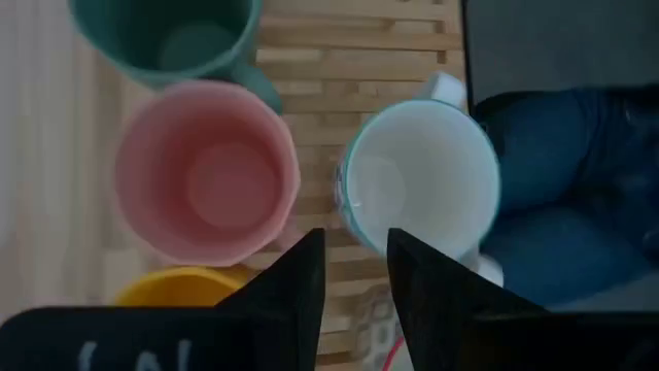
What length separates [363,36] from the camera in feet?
0.914

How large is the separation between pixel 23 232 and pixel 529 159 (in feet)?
2.447

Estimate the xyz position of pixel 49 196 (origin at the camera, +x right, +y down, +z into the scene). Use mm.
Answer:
(-325, 8, 380)

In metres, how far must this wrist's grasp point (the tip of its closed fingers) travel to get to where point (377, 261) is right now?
0.166

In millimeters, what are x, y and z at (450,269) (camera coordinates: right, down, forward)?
(27, 18, 75)

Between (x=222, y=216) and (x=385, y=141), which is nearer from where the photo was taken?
(x=385, y=141)

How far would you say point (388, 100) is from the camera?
0.922ft

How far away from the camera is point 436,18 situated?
29.2 centimetres

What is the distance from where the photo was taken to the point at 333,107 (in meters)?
0.272

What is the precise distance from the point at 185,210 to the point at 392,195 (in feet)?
0.428

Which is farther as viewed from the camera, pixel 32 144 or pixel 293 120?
pixel 32 144

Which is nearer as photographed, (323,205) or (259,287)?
(259,287)

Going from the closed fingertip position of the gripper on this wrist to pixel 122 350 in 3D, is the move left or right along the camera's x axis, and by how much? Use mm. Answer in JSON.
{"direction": "left", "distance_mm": 32}

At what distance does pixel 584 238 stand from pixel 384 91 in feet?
1.737

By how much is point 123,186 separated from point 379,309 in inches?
7.24

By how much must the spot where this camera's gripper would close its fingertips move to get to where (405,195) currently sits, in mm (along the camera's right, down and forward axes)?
(29, -16, 69)

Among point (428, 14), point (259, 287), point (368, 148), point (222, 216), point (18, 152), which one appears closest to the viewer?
point (259, 287)

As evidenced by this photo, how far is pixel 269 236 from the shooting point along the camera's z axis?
0.157 meters

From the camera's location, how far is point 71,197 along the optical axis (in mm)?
384

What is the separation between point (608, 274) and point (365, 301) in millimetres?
571

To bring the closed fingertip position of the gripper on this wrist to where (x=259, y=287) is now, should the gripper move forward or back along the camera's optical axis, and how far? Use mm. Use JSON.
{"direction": "back", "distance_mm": 42}

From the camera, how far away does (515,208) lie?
0.632 m

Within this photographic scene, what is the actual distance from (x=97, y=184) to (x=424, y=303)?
43.4 cm

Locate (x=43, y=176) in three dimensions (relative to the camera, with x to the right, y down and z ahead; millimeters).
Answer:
(-333, -14, 381)

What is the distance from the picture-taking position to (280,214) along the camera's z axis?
0.533ft

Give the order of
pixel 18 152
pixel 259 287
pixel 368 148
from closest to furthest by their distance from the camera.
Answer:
pixel 259 287, pixel 368 148, pixel 18 152

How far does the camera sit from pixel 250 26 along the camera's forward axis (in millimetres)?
164
